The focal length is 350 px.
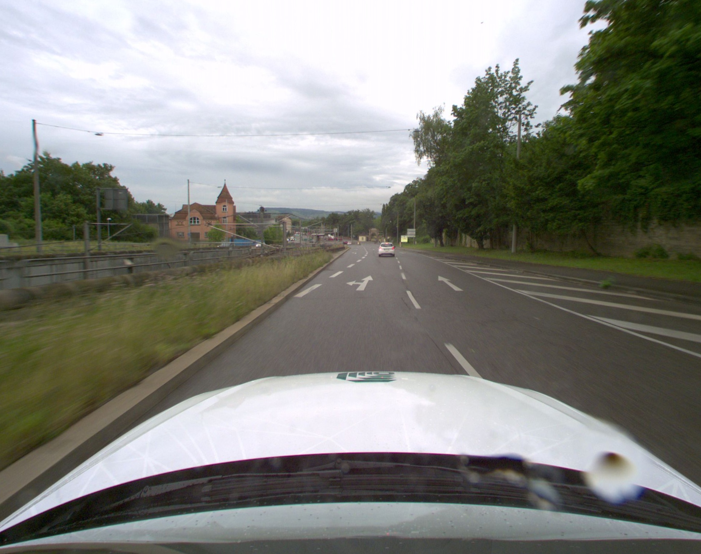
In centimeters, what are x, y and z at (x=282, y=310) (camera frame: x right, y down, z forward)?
(-154, 74, 830)

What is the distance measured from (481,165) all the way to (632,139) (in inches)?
864

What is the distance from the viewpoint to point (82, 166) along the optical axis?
212 feet

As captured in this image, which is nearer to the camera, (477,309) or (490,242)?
(477,309)

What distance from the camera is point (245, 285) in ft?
31.0

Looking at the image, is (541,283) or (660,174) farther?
(660,174)

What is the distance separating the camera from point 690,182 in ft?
49.4

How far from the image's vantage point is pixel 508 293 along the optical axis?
1046cm

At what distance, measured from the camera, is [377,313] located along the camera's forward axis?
7909 mm

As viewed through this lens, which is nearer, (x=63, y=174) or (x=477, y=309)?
(x=477, y=309)

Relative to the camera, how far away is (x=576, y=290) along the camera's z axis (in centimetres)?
1082

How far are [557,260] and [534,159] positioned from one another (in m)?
6.24

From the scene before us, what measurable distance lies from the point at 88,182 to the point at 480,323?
73449 millimetres

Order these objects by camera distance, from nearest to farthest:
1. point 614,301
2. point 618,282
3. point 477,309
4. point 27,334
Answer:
point 27,334, point 477,309, point 614,301, point 618,282

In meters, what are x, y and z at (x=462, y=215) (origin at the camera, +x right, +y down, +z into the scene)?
(11.07, -6.03, 33.91)

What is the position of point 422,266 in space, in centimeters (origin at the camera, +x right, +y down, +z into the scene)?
(461, -70, 2228)

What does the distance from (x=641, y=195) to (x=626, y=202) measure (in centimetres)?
109

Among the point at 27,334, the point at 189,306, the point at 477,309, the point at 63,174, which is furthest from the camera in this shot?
the point at 63,174

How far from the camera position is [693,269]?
1269cm

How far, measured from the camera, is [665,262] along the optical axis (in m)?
15.4

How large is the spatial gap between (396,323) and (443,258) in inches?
1040

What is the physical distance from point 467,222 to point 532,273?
2309 cm

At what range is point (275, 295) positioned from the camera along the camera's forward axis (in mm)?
9693
